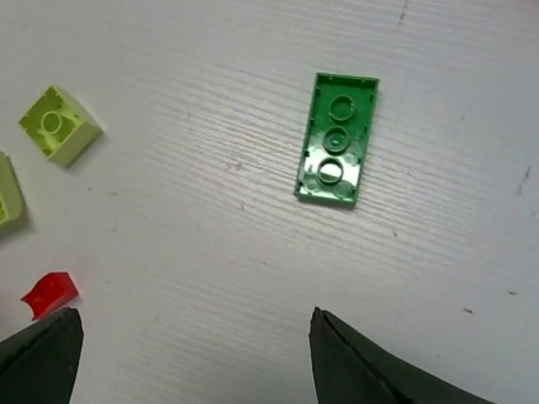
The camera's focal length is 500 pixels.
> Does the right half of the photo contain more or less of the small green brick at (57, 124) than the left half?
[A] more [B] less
[B]
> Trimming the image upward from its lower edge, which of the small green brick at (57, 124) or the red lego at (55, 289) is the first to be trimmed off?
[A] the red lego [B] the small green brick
[A]
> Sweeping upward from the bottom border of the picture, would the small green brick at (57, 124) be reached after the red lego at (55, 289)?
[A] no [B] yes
[B]
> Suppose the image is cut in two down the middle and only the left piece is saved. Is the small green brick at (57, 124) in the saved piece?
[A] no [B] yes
[B]
